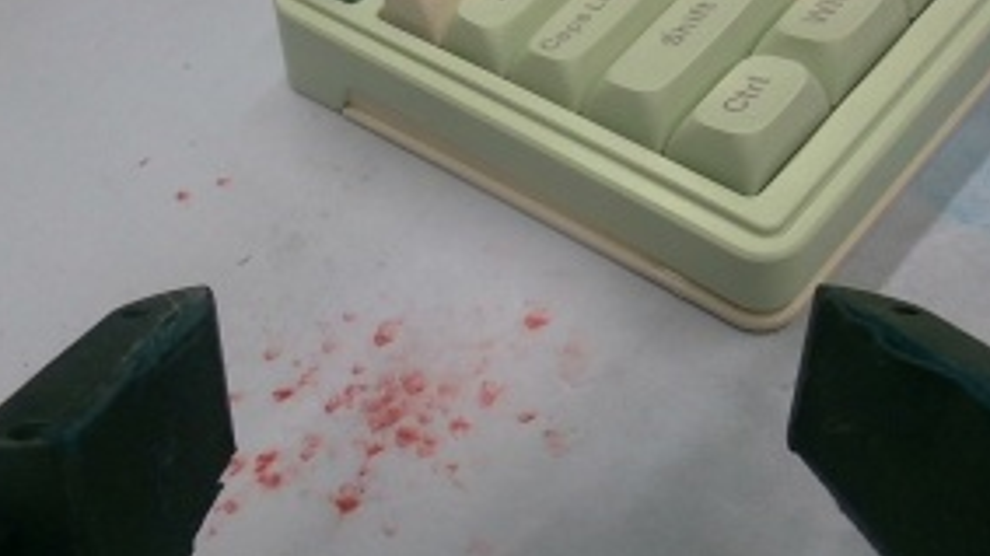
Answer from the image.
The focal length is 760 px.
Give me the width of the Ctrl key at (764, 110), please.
I'd put it at 2.3 cm.
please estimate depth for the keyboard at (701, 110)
12.5 cm from the camera.
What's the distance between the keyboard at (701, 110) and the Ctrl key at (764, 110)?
My estimate is 1.0 cm.
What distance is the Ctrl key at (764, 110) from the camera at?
Close to 12.1 cm.
